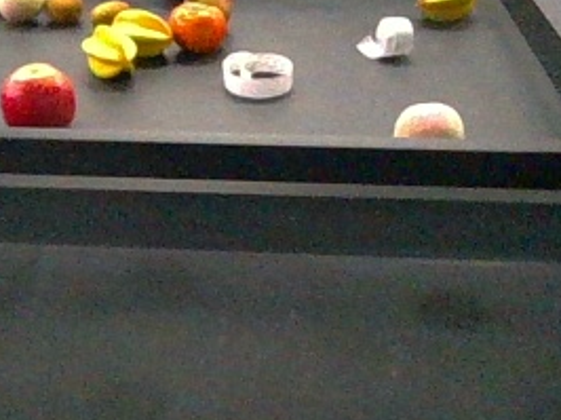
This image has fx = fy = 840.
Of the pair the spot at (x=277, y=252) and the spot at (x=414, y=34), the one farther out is the spot at (x=414, y=34).
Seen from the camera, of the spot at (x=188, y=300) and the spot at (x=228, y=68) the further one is the spot at (x=228, y=68).
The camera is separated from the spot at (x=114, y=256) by 83.3 cm.
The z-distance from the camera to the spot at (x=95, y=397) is 68.0 cm.
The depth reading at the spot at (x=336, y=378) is 70.9 cm.
